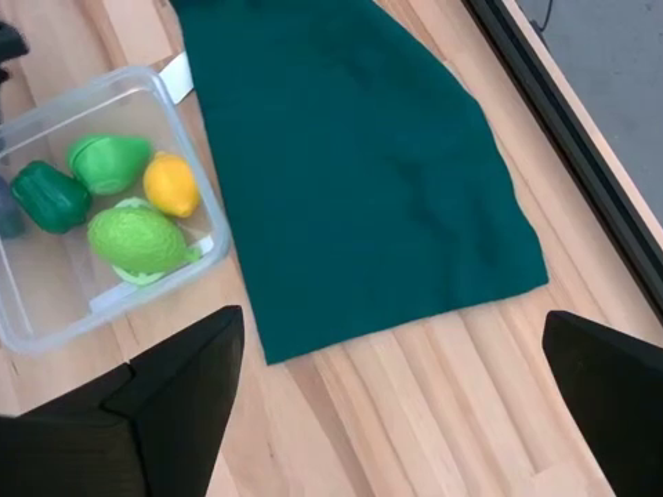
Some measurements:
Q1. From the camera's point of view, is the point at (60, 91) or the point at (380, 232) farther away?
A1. The point at (60, 91) is further away.

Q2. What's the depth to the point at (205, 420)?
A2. Roughly 8.3 cm from the viewpoint.

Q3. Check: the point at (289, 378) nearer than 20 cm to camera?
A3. no

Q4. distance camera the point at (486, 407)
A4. I'd say 33.0 cm.

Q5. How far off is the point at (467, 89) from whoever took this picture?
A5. It's 37.9 cm away.

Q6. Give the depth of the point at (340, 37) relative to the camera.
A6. I'd say 38.3 cm.

